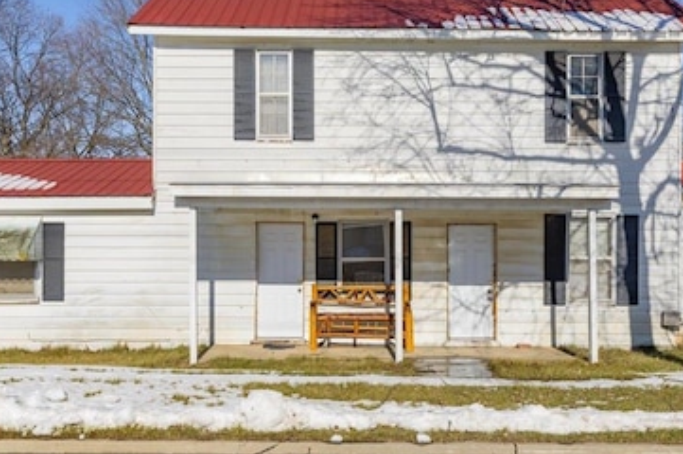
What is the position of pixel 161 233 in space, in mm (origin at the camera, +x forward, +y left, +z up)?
(13728, 3187, -120)

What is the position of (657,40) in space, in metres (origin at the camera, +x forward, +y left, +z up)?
(13.53, -5.46, 3.22)

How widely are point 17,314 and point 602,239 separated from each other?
34.4 ft

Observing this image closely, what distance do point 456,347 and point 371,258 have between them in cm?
221

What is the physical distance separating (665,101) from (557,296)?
12.8 ft

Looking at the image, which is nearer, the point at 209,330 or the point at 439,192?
the point at 439,192

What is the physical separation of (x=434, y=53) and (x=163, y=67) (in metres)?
4.72

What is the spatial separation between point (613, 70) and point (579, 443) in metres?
8.62

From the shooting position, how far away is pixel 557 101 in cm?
1371

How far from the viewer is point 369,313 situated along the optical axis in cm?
1318

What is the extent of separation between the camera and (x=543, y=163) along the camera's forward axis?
13.6m

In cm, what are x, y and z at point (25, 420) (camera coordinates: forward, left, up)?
(727, 299, -184)

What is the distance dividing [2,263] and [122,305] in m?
2.24

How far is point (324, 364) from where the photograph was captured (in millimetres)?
11610

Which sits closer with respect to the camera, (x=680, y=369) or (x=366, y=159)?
(x=680, y=369)

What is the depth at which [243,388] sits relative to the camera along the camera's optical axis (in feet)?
30.6

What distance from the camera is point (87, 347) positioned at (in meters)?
13.5

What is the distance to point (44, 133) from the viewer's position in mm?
35790

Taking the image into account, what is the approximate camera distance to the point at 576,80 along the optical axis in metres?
13.8

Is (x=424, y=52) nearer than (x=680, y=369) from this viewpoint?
No

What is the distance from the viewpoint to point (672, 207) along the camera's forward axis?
45.6 feet
